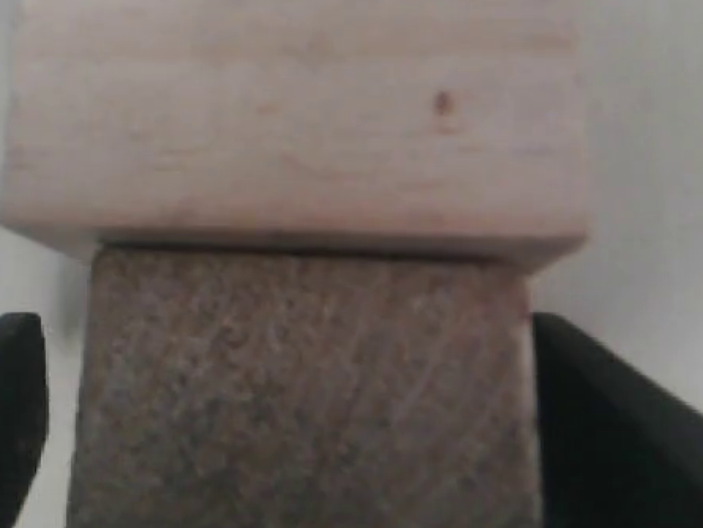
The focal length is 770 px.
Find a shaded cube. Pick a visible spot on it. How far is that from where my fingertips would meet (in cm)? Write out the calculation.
Where the fingertips would meet: at (288, 374), depth ~ 12.0 cm
Shaded cube: at (297, 423), depth ~ 7.1 cm
Ahead = object depth - fingertip depth = 7.1 - 12.0 = -4.9 cm
Right of the fingertips ~ 0.0 cm
Down from the fingertips ~ -0.9 cm
Total distance = sqrt(ahead**2 + right**2 + down**2) = sqrt((-4.9)**2 + 0.0**2 + (-0.9)**2) = 5.0 cm
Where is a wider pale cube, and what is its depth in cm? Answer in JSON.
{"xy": [297, 44], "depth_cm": 7.4}
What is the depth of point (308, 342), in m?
0.07
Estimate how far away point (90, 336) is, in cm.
7.5
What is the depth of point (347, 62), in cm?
7.3
